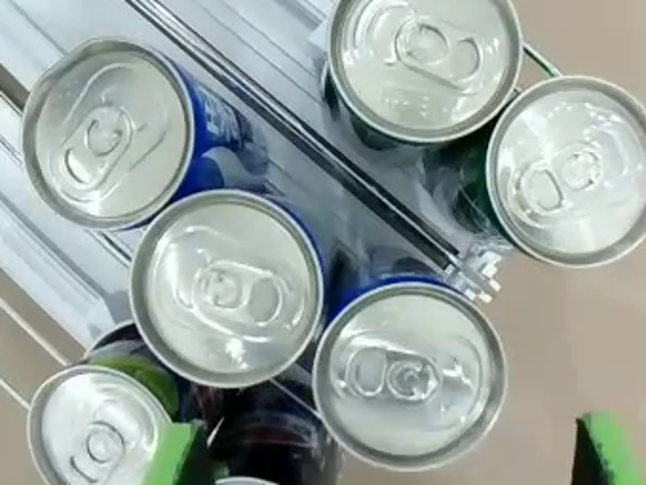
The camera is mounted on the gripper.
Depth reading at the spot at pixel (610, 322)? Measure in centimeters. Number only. 31.7
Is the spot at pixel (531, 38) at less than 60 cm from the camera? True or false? True.
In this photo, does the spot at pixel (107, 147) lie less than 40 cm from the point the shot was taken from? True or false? True.
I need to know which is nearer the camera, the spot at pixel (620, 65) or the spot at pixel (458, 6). spot at pixel (458, 6)
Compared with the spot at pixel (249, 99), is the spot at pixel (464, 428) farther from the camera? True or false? False.
